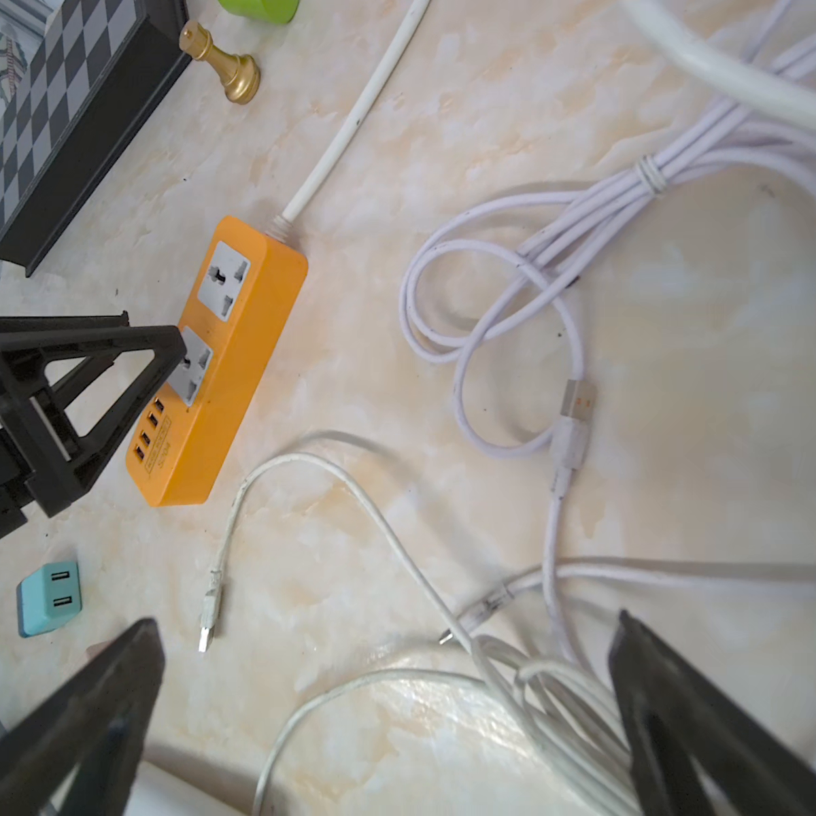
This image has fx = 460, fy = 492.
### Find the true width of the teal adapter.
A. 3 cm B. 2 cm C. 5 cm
C

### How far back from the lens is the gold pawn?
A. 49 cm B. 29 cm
B

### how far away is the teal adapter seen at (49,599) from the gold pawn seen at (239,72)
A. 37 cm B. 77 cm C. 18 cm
A

